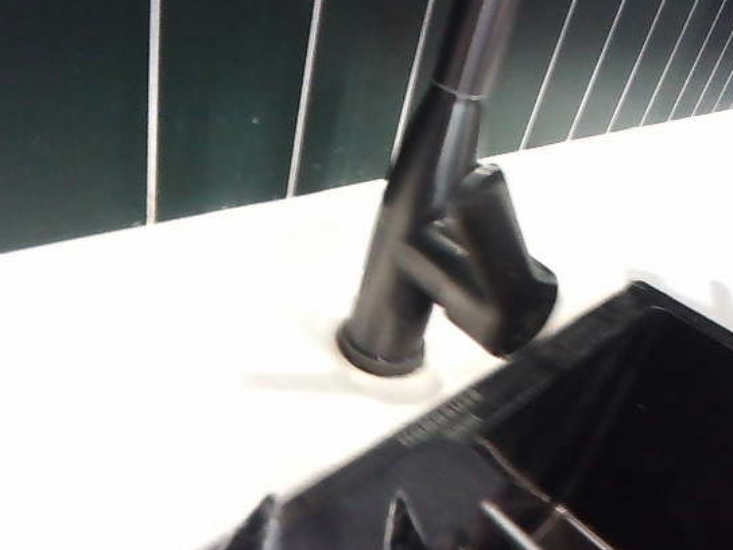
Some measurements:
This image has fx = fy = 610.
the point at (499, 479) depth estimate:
26.2 cm
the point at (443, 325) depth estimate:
36.3 cm
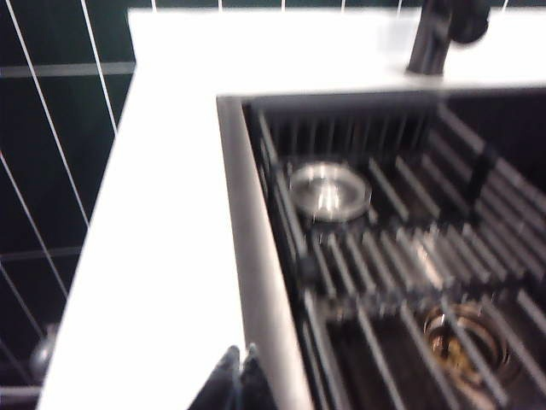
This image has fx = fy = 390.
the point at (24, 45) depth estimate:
45.3 cm
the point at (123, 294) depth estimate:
20.4 cm
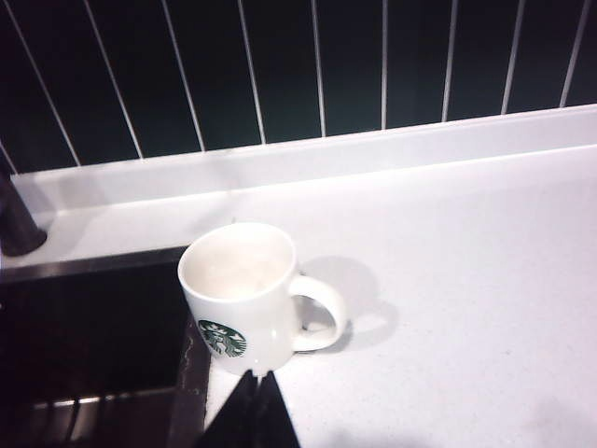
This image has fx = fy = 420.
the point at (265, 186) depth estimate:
56.2 cm
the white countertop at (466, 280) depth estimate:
39.7 cm
